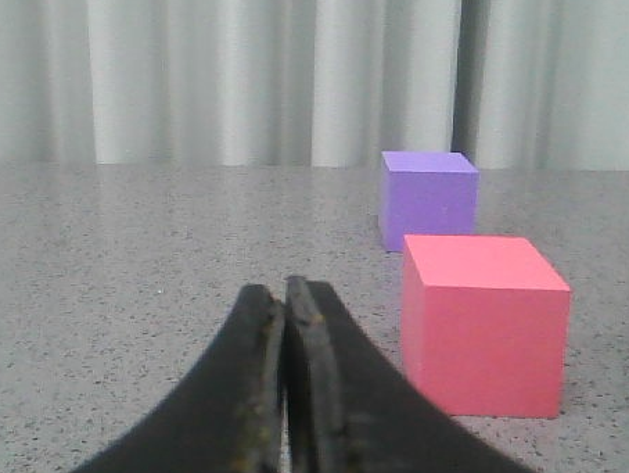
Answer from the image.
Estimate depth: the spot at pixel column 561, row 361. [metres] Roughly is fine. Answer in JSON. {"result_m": 0.29}
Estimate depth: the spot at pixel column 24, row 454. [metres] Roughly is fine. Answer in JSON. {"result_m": 0.27}
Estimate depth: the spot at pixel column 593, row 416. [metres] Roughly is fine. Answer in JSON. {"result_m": 0.31}
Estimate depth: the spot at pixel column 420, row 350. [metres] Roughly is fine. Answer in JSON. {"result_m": 0.30}
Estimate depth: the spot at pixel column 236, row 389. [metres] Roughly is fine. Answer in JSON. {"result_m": 0.08}
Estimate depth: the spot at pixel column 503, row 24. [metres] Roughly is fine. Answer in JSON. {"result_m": 0.67}
